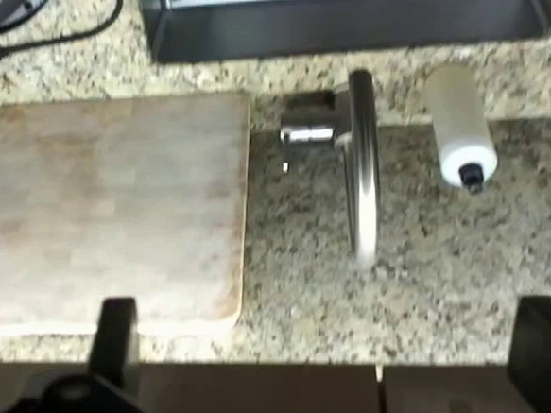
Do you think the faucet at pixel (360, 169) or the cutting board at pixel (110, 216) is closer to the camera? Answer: The faucet
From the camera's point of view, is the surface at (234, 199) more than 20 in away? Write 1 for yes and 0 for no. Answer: 1
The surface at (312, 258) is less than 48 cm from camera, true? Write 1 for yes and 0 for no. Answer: 0
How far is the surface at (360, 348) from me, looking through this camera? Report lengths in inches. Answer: Roughly 31.0 in
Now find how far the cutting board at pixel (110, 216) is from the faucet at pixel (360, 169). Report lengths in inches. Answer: Roughly 14.2 in
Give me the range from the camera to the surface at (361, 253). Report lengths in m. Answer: Roughly 0.709 m
